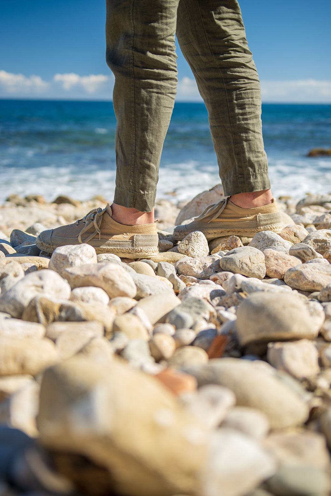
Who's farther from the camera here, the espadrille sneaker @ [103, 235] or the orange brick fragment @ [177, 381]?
espadrille sneaker
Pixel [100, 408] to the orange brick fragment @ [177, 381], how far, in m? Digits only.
0.121
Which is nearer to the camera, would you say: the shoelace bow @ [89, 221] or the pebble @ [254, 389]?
pebble
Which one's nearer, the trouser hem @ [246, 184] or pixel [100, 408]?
pixel [100, 408]
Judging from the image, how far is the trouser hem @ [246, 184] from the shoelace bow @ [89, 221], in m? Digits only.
0.392
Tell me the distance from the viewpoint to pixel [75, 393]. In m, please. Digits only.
0.651
